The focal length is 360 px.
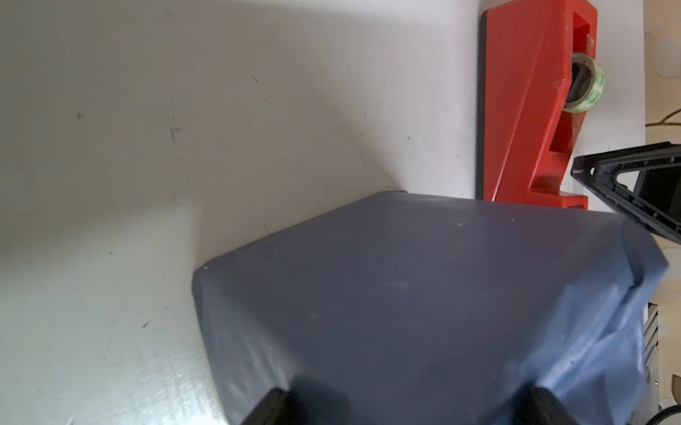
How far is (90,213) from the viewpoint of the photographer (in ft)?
0.49

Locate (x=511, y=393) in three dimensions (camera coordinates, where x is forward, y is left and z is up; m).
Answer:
(0.075, -0.038, -0.038)

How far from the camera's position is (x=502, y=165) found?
0.798 ft

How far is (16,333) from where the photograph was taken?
141mm

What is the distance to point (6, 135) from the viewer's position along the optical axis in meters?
0.14

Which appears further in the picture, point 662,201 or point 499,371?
point 662,201

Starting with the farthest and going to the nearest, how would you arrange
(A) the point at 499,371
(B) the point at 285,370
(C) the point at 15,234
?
1. (C) the point at 15,234
2. (B) the point at 285,370
3. (A) the point at 499,371

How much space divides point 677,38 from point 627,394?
2.220 ft

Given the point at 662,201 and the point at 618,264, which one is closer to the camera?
the point at 618,264

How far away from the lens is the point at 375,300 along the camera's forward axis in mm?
109

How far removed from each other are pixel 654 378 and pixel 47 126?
90.3 centimetres

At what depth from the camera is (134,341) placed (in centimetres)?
15.8

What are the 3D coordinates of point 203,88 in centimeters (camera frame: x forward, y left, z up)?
(16.3, 5.5, 4.9)

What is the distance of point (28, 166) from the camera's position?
5.47 inches

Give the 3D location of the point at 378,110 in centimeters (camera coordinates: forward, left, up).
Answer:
(21.1, -2.4, 5.7)

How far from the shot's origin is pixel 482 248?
12.4 centimetres

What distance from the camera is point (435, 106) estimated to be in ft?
0.78

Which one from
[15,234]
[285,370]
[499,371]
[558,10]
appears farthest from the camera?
[558,10]

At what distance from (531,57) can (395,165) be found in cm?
11.9

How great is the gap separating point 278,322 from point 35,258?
9.0cm

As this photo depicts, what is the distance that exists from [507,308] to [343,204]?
12.3 centimetres

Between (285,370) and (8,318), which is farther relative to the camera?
(8,318)

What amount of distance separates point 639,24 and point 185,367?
2.257ft
